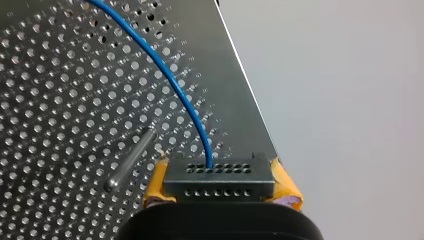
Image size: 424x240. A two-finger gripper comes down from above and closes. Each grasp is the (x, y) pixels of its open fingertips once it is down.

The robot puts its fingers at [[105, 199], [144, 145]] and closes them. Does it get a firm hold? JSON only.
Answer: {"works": true}

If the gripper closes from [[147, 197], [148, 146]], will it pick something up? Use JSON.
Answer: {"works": false, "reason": "slips"}

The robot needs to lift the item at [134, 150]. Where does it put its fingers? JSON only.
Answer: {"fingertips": [[121, 144], [121, 196]]}

